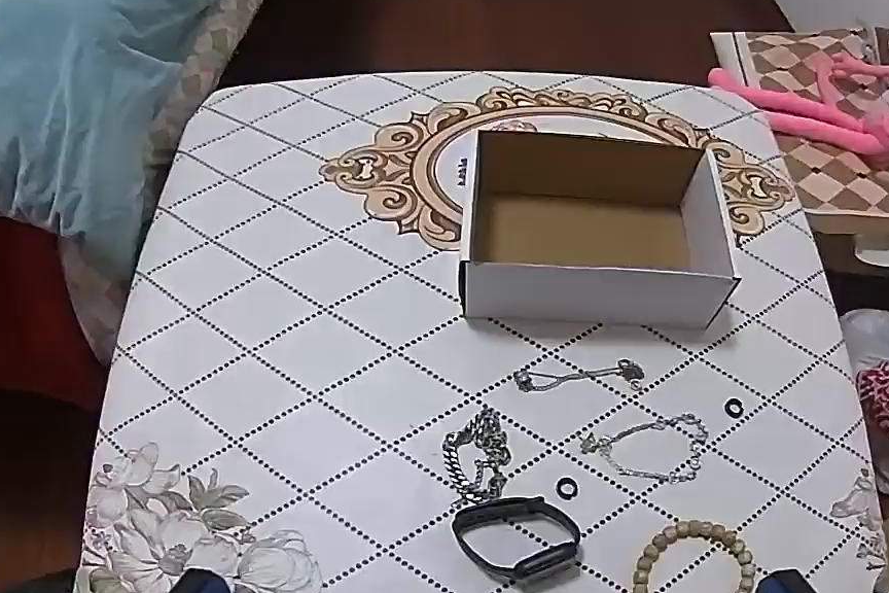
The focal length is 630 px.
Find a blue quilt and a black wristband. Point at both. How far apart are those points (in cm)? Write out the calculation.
Blue quilt: at (18, 27), depth ≈ 36.5 cm
Black wristband: at (503, 510), depth ≈ 38.3 cm
Offset across the image ≈ 56.9 cm
Depth offset = 38.3 - 36.5 = 1.8 cm
Total distance = √(offset across the image² + depth offset²) = √(56.9² + 1.8²) = 56.9 cm
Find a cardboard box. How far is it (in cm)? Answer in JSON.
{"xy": [572, 227], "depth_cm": 47.6}
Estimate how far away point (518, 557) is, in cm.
37.9
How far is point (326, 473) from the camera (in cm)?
39.6
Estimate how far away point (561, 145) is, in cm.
43.7
